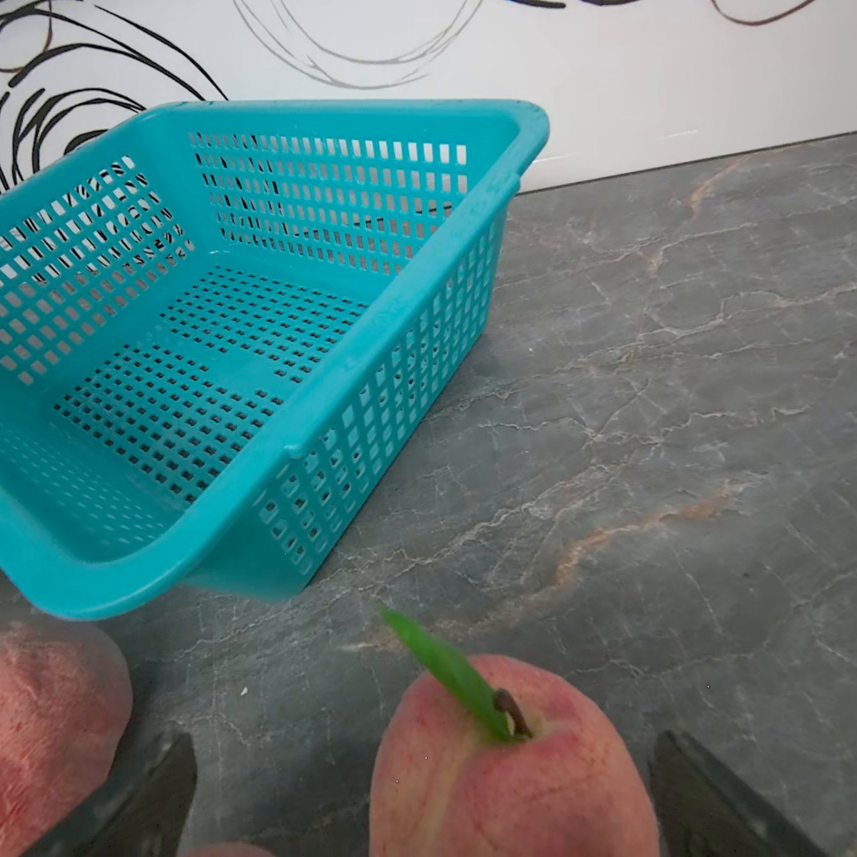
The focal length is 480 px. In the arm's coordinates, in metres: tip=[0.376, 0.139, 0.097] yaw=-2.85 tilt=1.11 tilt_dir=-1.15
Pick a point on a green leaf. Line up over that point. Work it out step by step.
Green leaf: pixel (449, 669)
Going straight down, the gripper lands at: (459, 721)
Gap right in the image ≈ 0.000 m
Gap up in the image ≈ 0.009 m
Image right, in the arm's axes = (cos(yaw), sin(yaw)) = (cos(-2.85), sin(-2.85)) = (-0.958, -0.287)
Image up, in the arm's axes = (-sin(yaw), cos(yaw)) = (0.287, -0.958)
Move = gap right * image right + gap up * image up = 0.000 * (-0.958, -0.287) + 0.009 * (0.287, -0.958) = (0.003, -0.009) m
New position = tip + move = (0.376, 0.139) + (0.003, -0.009) = (0.379, 0.130) m
Distance to move = sqrt(0.003^2 + (-0.009)^2) = 0.009 m
Lined up before moving (within 0.02 m)? 0.009 < 0.02, so yes
